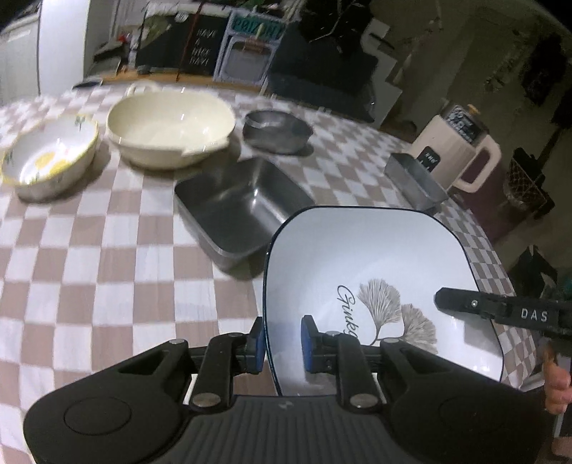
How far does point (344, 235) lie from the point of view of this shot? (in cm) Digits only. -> 17
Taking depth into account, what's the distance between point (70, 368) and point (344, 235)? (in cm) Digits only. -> 24
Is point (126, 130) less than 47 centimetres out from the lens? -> yes
